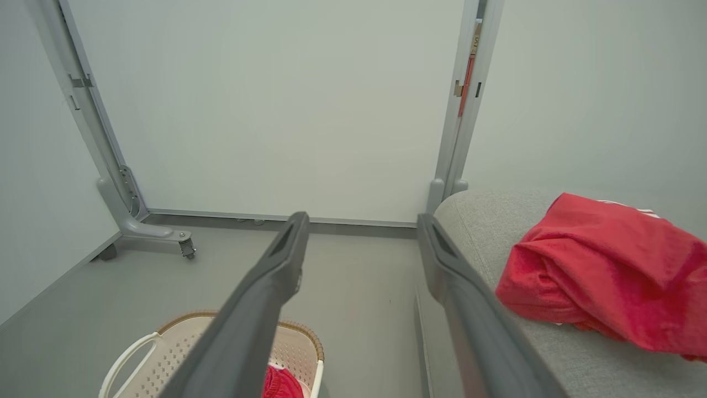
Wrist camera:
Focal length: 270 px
**How far away from the viewer does point (407, 282) sit? [millimeters]**
745 mm.

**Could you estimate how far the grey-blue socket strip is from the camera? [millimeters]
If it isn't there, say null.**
null

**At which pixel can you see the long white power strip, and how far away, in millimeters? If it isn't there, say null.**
null

**Find the reddish strip. Give the pixel, then the depth in millimeters. If it isn't there, say null.**
(467, 78), 662 mm

**How far away from the viewer does point (459, 138) sit? [millimeters]**
730 mm.

